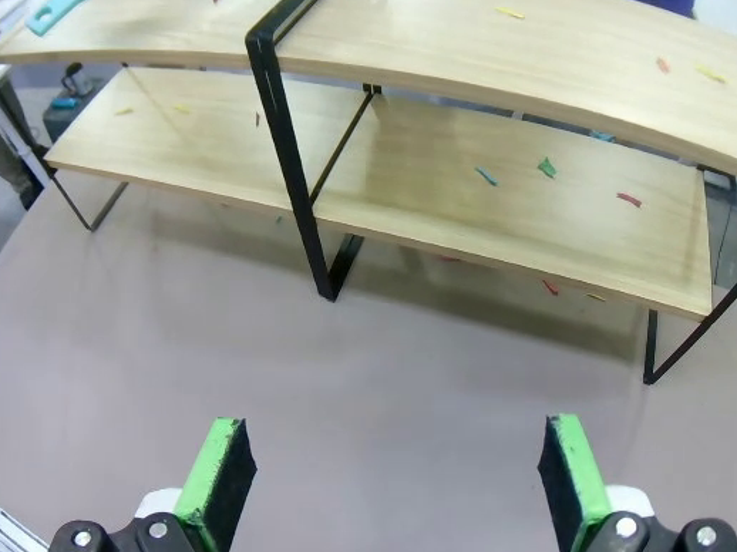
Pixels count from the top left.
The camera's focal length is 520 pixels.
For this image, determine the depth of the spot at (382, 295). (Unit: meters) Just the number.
0.625
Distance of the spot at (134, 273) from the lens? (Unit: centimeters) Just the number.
67.2
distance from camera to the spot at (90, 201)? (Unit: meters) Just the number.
0.755
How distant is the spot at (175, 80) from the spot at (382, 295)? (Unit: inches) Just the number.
16.2
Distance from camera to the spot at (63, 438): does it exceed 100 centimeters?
Nope
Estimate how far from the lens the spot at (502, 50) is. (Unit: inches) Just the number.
12.8
